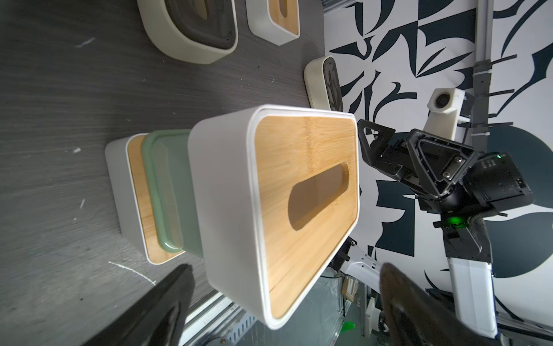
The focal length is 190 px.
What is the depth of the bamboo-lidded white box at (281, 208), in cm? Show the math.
True size ~ 12.4 cm
Edges: (268, 105), (294, 310)
Apparent size = sqrt((294 - 268)**2 + (310 - 105)**2) = 207 px
Depth = focal length * true size / apparent size = 190 * 12.4 / 207 = 11.4 cm
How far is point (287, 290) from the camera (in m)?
0.124
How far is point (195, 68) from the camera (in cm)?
32.6
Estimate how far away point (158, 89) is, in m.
0.282
